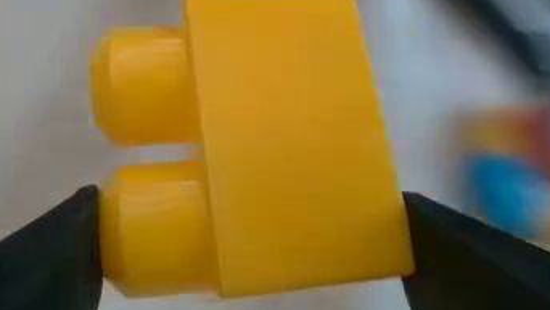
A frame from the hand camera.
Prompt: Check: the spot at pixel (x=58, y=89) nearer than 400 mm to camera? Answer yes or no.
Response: yes

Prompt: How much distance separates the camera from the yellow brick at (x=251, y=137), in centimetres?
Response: 9.9 cm

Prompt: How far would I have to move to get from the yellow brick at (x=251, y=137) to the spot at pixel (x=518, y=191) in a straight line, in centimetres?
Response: 39.7 cm

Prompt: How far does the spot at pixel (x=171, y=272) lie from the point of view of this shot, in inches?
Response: 3.7 in

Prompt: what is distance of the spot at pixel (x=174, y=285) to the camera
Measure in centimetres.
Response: 9.4 cm

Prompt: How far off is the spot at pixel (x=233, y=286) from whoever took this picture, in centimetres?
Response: 9.1 cm

